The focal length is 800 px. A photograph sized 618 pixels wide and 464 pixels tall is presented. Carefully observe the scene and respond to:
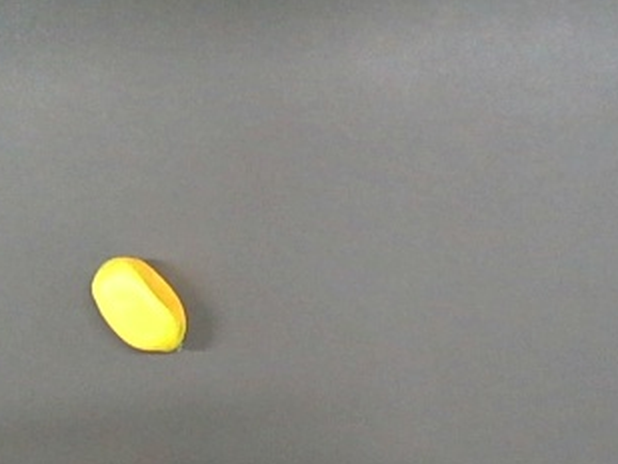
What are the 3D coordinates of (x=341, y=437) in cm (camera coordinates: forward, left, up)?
(62.1, -2.5, -16.2)

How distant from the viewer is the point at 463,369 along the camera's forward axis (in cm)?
60.8

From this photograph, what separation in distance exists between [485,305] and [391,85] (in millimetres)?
180

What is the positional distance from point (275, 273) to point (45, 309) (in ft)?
0.592

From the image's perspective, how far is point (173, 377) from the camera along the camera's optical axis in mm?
622

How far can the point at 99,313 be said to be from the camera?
2.020 feet

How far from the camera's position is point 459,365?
60.8cm

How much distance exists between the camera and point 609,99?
0.571m

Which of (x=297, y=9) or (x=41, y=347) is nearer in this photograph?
(x=297, y=9)

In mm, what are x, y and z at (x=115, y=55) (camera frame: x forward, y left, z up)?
(589, 142, 129)

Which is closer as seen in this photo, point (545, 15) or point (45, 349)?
point (545, 15)

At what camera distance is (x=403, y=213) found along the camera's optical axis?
593 mm

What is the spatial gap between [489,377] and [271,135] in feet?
0.818

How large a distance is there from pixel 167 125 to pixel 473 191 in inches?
9.14

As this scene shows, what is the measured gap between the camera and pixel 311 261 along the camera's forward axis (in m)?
0.603

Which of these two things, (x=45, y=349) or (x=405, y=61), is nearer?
(x=405, y=61)

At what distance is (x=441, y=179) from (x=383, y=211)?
0.161 feet

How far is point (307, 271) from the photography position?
1.981 ft

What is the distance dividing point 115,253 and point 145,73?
0.451 ft

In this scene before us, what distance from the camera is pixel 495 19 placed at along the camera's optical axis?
56.9 centimetres

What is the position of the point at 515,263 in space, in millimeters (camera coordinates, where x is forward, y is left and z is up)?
(593, -155, -23)
